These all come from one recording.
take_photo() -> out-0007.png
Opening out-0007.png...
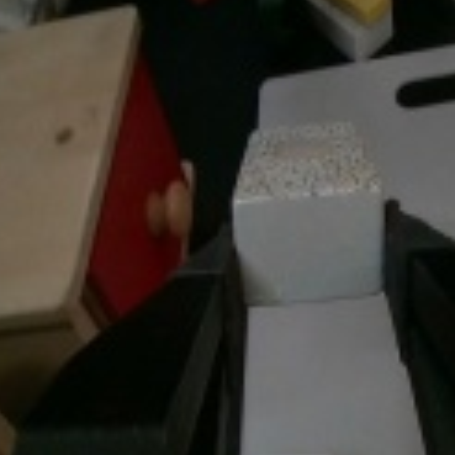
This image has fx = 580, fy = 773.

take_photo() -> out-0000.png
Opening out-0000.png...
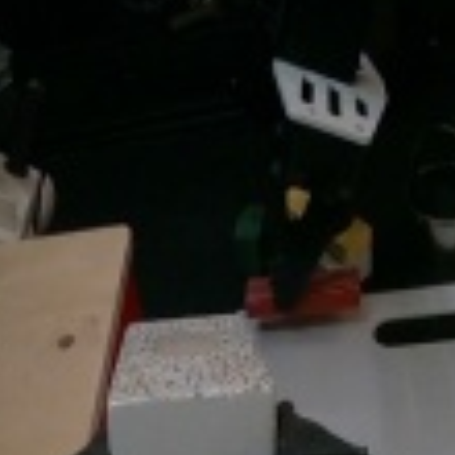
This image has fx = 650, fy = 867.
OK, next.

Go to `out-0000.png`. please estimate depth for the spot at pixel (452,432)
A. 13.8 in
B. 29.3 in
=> A
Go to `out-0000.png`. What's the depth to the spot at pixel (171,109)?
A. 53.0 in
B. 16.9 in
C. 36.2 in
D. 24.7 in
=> D
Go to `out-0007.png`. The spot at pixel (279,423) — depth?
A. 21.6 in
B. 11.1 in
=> B
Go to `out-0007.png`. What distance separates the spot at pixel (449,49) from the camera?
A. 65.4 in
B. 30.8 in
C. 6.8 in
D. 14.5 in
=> D
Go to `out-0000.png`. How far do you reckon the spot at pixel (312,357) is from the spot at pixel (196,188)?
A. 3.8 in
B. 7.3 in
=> B
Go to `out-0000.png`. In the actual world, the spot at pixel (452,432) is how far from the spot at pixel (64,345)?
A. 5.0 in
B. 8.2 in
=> B
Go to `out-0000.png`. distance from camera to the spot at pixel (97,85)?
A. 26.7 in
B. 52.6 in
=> A
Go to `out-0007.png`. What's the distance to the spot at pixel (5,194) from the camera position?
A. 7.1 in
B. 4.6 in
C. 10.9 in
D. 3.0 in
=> C
